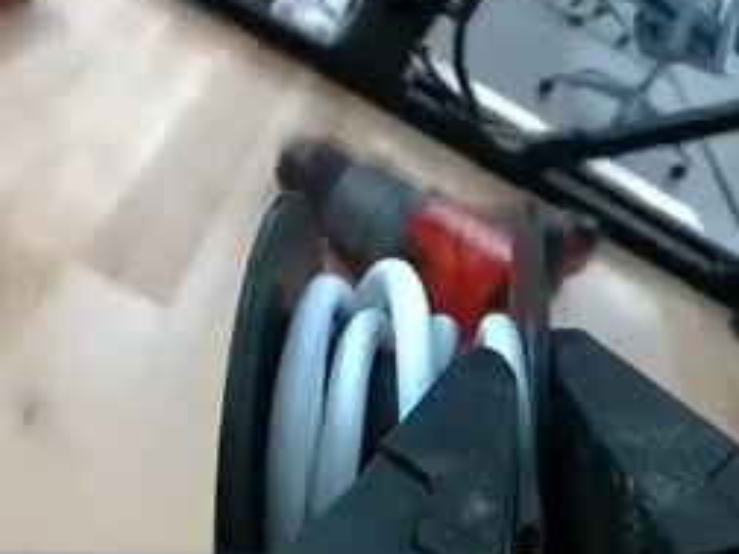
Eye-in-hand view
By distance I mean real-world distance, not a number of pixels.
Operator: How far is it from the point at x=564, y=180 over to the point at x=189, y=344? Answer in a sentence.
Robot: The vector from the point at x=564, y=180 to the point at x=189, y=344 has a length of 41.8cm.
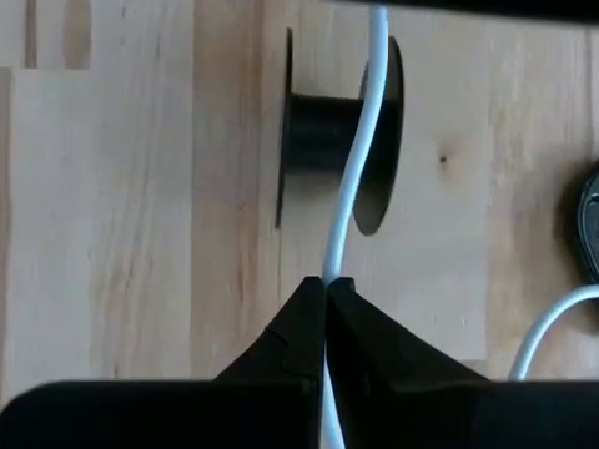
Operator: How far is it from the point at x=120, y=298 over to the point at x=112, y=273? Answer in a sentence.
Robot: The vector from the point at x=120, y=298 to the point at x=112, y=273 has a length of 1.1cm.
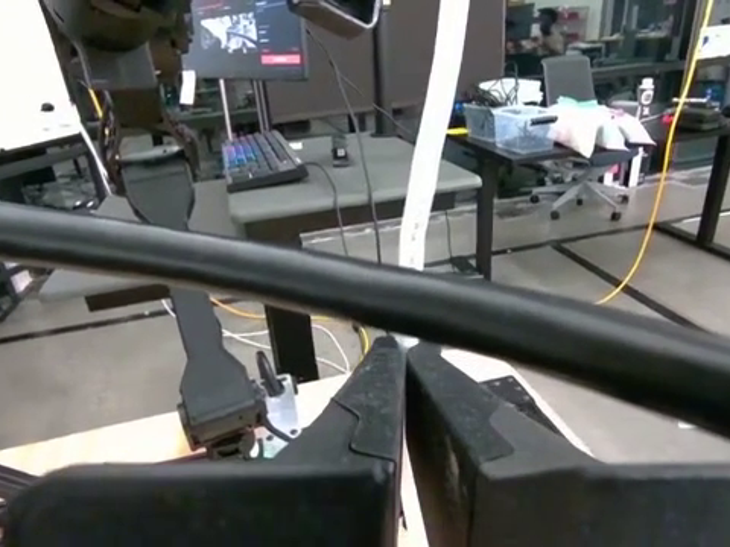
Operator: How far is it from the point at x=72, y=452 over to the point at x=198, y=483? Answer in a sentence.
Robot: The vector from the point at x=72, y=452 to the point at x=198, y=483 has a length of 75.0cm.
